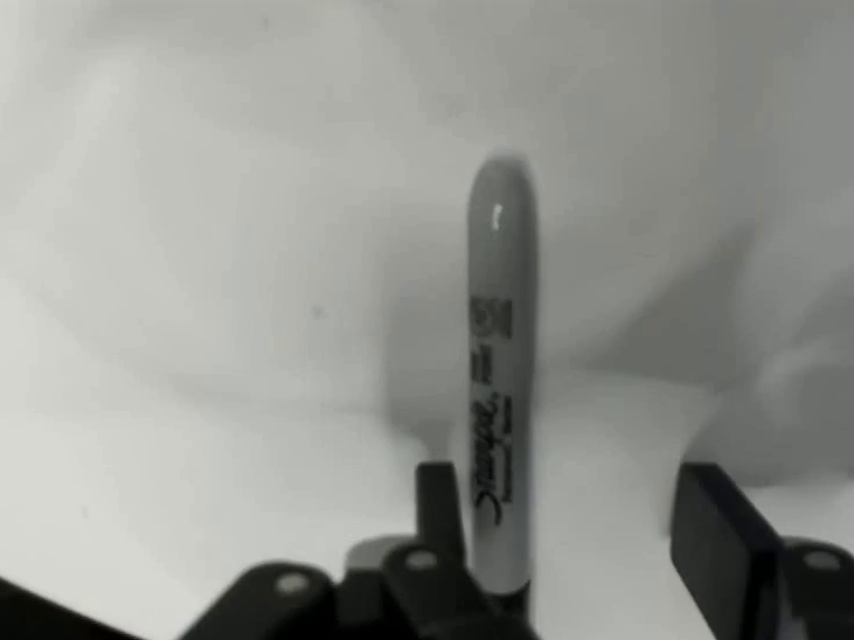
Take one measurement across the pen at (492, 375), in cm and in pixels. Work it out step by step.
Physical span ≈ 1.2 cm
Endpoints: (469, 375), (534, 376)
Span in pixels = sqrt((534 - 469)^2 + (376 - 375)^2) = 65 px
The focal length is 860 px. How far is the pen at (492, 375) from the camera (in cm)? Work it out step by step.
Distance from the camera = focal length * physical span / span in pixels = 860 * 1.2 / 65 = 15.9 cm
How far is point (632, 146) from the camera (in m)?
0.138
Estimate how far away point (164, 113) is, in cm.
15.0
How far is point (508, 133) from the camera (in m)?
0.141
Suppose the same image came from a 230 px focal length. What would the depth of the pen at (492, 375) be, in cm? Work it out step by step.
Distance from the camera = focal length * physical span / span in pixels = 230 * 1.2 / 65 = 4.2 cm
